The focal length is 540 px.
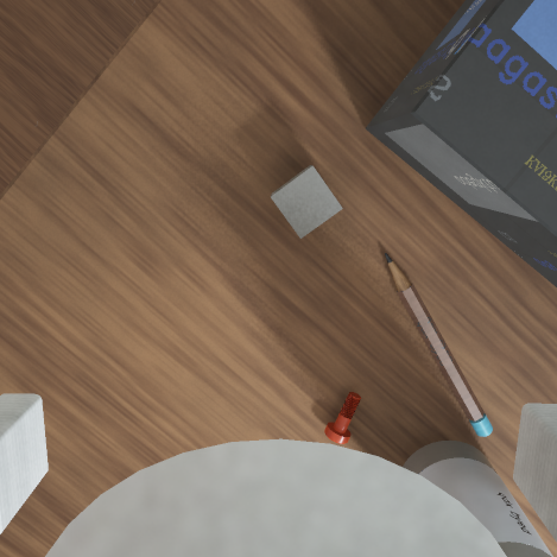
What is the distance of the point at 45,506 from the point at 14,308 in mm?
98

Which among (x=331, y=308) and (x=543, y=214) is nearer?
(x=543, y=214)

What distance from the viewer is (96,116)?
0.219 meters

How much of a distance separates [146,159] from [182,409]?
0.363 feet

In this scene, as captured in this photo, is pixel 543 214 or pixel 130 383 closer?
pixel 543 214

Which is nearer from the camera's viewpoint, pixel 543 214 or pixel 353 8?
pixel 543 214

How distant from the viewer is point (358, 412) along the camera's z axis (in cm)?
24.6

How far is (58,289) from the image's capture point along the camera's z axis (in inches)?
9.25

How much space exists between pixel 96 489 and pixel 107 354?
6.8cm

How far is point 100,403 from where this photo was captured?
0.808ft

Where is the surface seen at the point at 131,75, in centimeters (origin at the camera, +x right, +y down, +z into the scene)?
(-5.8, -8.0, 21.6)

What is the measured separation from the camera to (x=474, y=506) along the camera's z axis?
20.2 cm

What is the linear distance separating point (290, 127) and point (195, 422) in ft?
0.447

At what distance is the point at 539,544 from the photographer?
0.613 feet

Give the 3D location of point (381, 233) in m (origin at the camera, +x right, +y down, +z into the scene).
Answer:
(0.043, -0.019, 0.228)

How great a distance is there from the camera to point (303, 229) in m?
0.208

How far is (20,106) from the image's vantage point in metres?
1.118
